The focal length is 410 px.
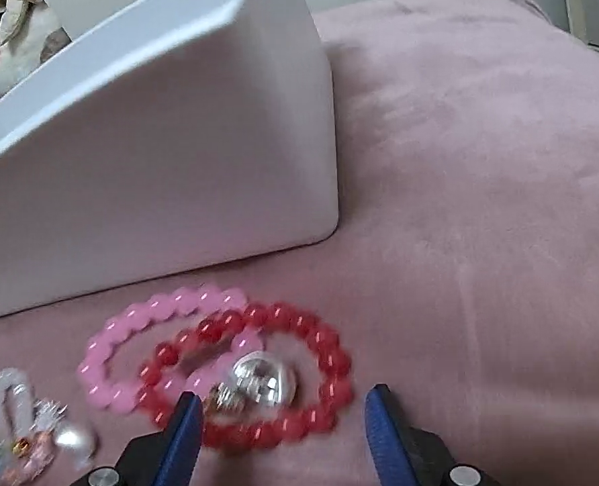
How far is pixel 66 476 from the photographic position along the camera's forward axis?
0.133 meters

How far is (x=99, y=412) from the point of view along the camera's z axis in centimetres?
14.9

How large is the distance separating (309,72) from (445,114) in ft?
0.199

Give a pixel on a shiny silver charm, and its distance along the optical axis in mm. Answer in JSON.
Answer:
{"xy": [261, 380], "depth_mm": 132}

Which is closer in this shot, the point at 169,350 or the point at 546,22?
the point at 169,350

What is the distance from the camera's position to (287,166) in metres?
0.133

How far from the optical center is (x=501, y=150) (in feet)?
0.449

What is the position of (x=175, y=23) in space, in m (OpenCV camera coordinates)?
(-0.079, -0.146, 0.235)

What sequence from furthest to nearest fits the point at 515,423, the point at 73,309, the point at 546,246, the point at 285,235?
the point at 73,309, the point at 285,235, the point at 546,246, the point at 515,423

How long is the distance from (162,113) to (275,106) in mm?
33

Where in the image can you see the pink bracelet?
[152, 346]

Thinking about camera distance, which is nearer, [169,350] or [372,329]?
[372,329]

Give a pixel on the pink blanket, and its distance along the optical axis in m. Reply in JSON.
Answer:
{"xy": [522, 249], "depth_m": 0.112}

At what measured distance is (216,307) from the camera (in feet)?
0.538

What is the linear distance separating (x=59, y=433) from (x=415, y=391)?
0.491 feet

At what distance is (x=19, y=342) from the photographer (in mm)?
206

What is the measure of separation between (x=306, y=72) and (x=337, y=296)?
91 mm

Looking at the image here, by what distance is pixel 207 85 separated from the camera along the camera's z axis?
0.105 meters

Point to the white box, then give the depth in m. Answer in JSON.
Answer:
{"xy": [166, 141], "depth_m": 0.120}

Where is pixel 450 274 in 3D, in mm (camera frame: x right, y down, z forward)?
(47, 9, 121)

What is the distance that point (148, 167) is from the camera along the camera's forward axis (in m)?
0.129
